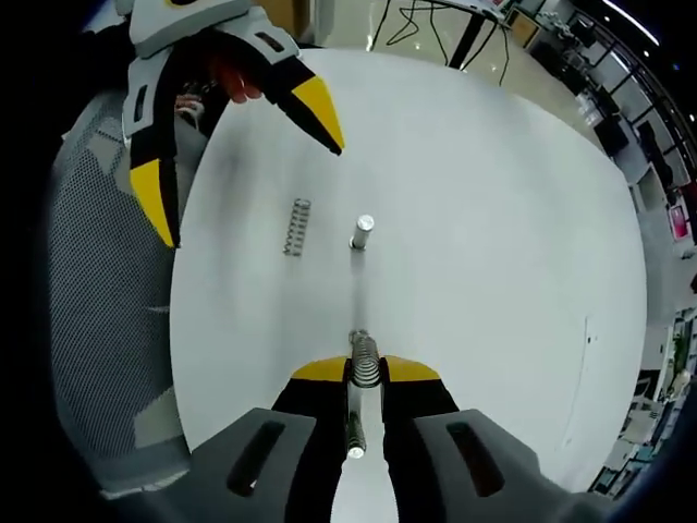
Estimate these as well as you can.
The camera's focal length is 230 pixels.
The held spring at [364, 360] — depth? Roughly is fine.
5 inches.
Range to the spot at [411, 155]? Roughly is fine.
9 inches.
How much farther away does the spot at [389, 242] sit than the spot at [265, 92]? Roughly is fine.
4 inches.
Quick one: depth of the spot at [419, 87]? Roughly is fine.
11 inches.
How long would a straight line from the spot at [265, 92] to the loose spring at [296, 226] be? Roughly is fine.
5 inches.
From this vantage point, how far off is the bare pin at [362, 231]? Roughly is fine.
6 inches.
